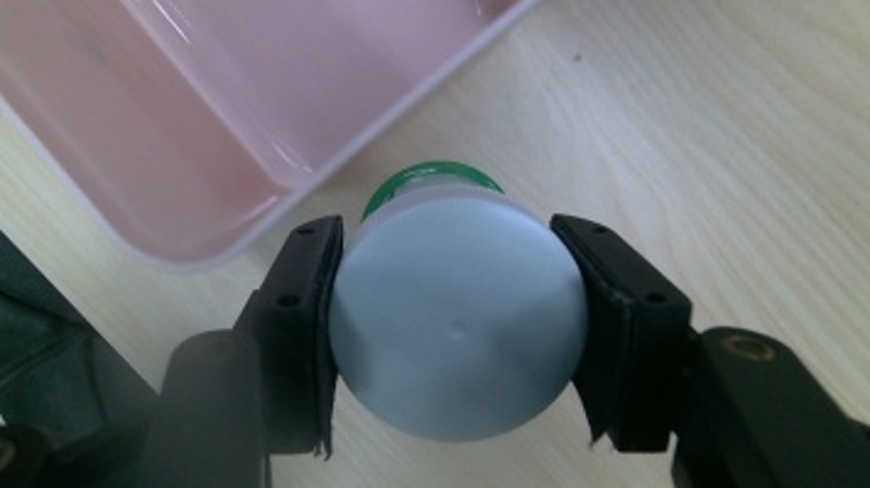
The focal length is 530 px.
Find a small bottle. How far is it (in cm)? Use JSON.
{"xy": [459, 302], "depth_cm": 8.1}
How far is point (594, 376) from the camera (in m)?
0.082
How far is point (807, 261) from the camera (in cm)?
25.6
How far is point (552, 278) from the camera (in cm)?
8.1
